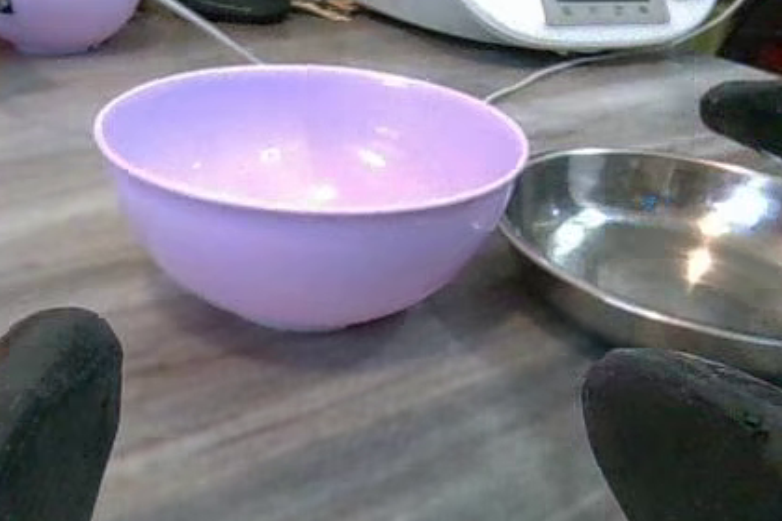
With the gripper opened to 6 centimeters, will the purple bowl fit between the fingers? -> No
How far away does the steel dish sit from the point where this was shot? -> Somewhere near 29.9 centimeters.
distance from camera to the purple bowl? -> It's roughly 30.7 centimeters from the lens.
